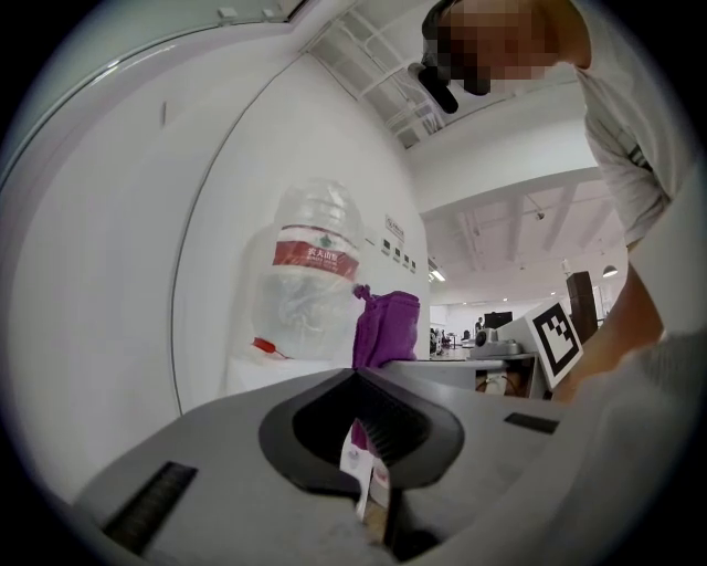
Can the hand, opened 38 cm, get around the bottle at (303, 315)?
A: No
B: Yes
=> B
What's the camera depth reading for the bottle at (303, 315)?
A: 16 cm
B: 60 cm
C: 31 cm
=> C
